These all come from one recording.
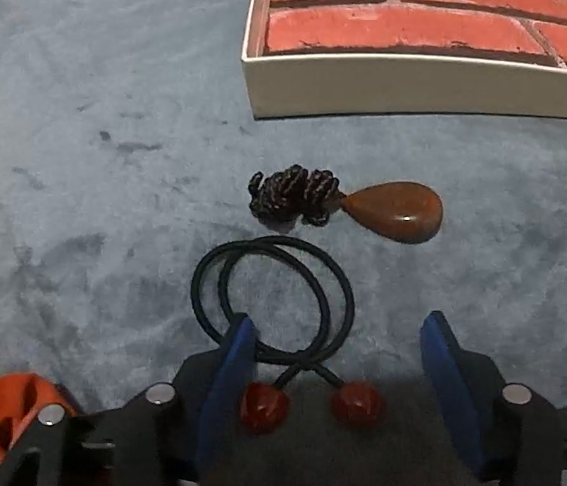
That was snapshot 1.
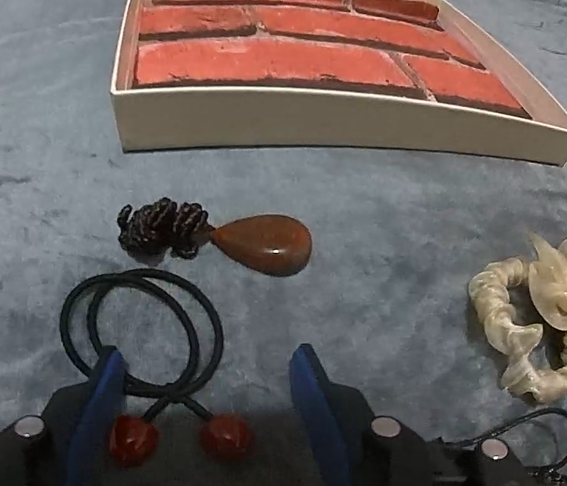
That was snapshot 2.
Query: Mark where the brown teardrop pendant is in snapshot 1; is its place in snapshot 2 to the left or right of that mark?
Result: left
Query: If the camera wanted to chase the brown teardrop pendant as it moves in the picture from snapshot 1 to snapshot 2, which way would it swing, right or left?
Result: left
